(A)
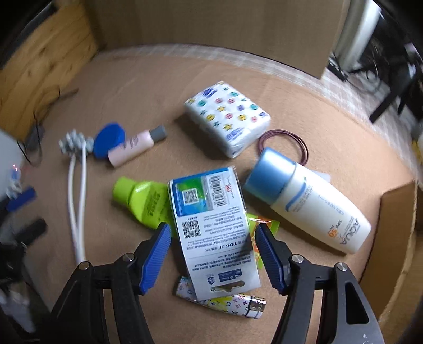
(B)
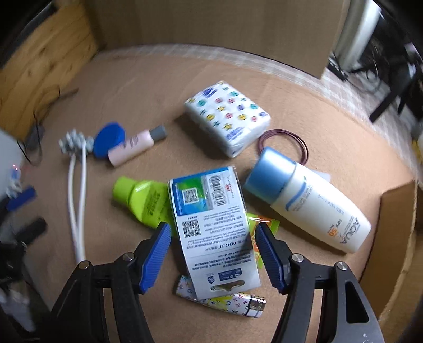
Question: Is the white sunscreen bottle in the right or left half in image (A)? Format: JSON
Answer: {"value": "right"}

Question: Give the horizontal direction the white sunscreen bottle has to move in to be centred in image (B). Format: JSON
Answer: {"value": "left"}

